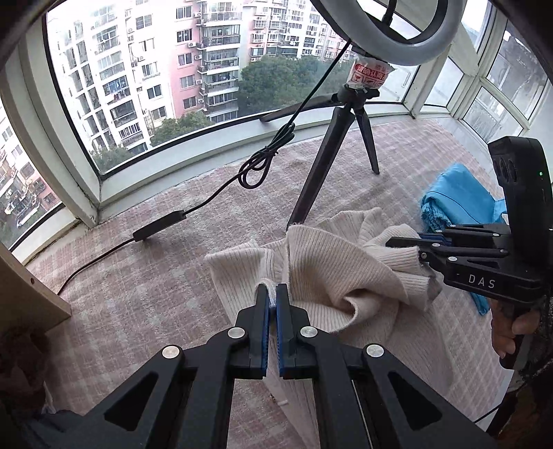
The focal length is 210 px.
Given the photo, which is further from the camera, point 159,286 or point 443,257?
point 159,286

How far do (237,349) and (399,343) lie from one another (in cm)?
23.2

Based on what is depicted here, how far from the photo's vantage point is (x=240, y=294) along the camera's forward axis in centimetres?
20.2

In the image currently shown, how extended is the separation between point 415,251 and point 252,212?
201mm

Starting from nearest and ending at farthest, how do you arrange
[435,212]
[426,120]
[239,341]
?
[239,341] → [435,212] → [426,120]

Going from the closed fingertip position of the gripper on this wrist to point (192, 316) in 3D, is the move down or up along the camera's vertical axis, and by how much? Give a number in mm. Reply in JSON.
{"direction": "down", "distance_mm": 56}

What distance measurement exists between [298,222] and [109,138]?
29.1 centimetres

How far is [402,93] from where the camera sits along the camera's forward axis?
52.2 cm

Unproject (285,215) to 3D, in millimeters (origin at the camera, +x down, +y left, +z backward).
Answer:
(-23, -15, -283)

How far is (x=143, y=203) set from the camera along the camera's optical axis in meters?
0.27

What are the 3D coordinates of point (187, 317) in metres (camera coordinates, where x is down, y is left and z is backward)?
(0.092, 0.093, -0.203)

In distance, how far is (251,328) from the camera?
0.08 m

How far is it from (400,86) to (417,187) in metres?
0.43

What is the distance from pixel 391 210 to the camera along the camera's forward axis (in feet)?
1.04

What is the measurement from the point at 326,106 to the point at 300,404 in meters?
0.35

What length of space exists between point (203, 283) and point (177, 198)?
0.13 meters

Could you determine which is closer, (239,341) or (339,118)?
(239,341)

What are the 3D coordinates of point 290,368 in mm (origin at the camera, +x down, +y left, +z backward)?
(48, -6, -63)

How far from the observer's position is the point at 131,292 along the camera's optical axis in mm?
206

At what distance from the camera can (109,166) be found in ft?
0.79

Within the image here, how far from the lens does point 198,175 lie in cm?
30.8

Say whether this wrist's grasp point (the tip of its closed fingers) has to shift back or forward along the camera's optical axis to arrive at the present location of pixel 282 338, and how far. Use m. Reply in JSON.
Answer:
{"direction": "back", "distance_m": 0.054}

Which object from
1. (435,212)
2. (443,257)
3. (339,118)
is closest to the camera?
(443,257)

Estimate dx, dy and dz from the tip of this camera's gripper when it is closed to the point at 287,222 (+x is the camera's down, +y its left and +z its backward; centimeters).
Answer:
(-4.7, -1.8, -14.7)

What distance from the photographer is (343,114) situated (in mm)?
207

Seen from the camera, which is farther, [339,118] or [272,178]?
[272,178]

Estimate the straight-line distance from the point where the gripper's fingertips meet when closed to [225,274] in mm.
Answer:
89
